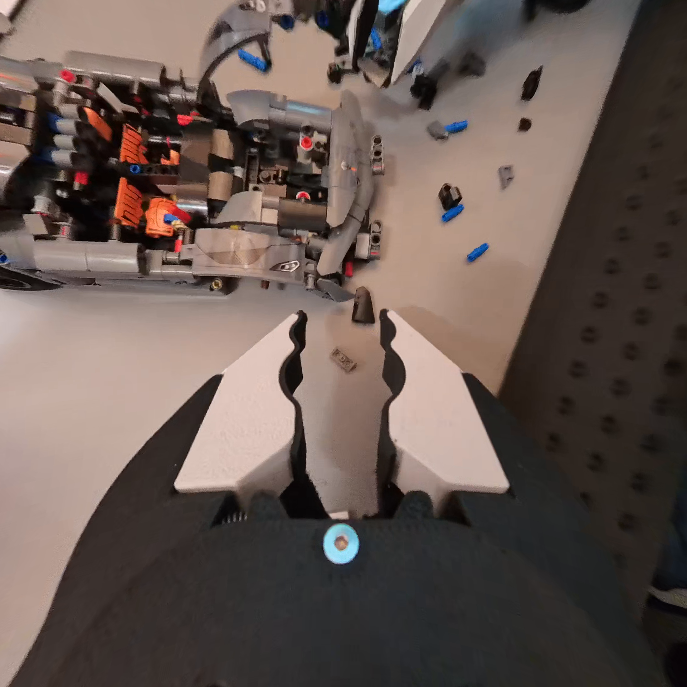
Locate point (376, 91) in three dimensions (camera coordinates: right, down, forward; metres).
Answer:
(0.023, -0.179, 0.205)

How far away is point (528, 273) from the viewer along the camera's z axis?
0.615 ft

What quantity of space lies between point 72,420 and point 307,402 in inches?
5.85

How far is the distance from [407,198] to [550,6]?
18.1 cm

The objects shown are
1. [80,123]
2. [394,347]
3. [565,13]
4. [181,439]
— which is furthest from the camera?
[565,13]

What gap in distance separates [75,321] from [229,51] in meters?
0.180

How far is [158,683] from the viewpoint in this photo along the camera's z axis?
0.036 m

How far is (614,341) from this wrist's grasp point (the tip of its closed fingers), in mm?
152

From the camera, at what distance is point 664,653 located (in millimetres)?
143

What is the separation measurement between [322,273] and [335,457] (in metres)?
0.110

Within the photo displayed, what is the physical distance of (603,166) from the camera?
181 millimetres

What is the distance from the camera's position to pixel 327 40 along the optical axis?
21.0cm

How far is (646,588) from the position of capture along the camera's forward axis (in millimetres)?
146

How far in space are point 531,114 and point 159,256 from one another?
0.851 ft

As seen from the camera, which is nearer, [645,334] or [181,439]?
[181,439]

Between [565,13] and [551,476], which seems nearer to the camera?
[551,476]

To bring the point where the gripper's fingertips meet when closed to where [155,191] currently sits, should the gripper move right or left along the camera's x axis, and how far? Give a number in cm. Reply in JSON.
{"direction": "left", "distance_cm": 11.3}

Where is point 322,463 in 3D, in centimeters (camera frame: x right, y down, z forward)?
(-1.3, 7.3, 17.6)

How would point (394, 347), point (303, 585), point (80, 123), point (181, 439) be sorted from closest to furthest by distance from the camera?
point (303, 585) < point (181, 439) < point (394, 347) < point (80, 123)

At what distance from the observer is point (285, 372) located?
9.4 cm

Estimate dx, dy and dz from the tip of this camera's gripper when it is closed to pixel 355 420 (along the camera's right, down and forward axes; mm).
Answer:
(7, 63, 27)

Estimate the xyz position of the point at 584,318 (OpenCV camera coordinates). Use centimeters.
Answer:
(13.7, -1.4, 16.3)

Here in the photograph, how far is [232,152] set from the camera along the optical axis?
15.3 centimetres

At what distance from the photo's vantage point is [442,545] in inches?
1.93

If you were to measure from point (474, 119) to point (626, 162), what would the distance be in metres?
0.096

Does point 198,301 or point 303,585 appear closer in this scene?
point 303,585

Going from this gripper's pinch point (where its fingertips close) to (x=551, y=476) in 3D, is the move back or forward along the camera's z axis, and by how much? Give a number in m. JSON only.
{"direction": "back", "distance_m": 0.088}
